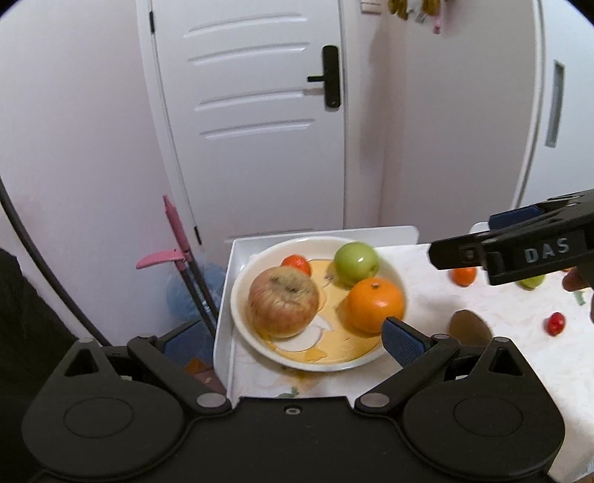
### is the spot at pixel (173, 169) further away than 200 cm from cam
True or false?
False.

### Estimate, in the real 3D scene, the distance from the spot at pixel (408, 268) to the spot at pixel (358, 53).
My estimate is 99.3 cm.

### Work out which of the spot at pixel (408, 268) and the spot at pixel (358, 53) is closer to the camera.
The spot at pixel (408, 268) sits closer.

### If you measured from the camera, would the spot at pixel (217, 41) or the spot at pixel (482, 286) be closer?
The spot at pixel (482, 286) is nearer the lens.

